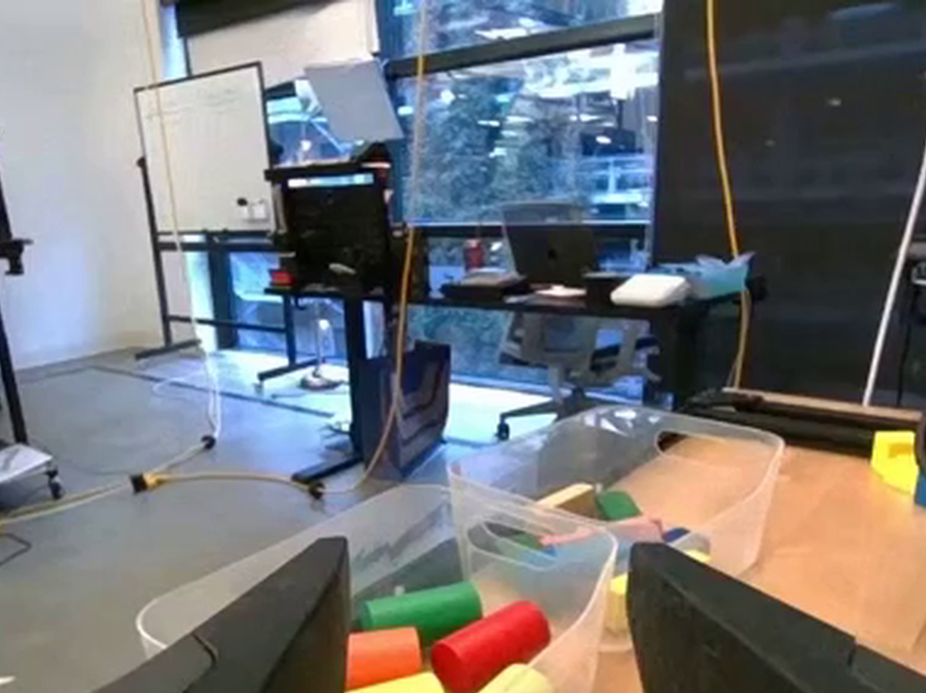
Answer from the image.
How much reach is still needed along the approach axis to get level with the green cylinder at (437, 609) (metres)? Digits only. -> 0.26
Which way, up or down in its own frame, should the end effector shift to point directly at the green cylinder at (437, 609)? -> down
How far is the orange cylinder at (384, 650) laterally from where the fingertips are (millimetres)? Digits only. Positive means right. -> -18
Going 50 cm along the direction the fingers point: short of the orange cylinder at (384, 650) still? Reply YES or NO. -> NO
